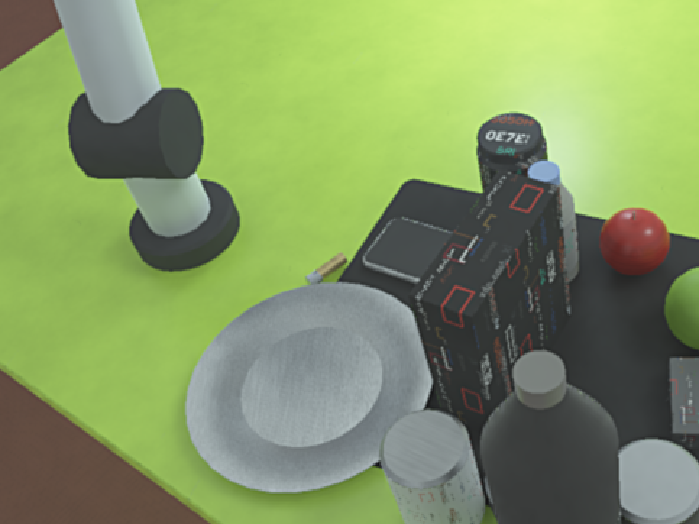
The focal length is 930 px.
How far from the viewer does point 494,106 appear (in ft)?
3.90

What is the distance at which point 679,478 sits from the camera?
671mm

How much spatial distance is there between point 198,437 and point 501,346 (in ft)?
1.05

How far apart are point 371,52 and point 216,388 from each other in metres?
0.58

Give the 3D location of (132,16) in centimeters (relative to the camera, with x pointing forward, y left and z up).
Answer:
(96.0, 21.2, 24.2)

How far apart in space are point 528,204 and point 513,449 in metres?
0.30

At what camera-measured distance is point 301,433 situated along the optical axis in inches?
35.87

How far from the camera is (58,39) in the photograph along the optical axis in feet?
5.04

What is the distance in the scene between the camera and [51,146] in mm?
1341

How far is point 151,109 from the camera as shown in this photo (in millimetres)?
987

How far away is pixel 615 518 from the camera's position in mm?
609

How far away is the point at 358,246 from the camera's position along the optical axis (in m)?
1.07

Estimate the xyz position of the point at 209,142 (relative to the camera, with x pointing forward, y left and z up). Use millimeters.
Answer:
(1268, 184, 157)
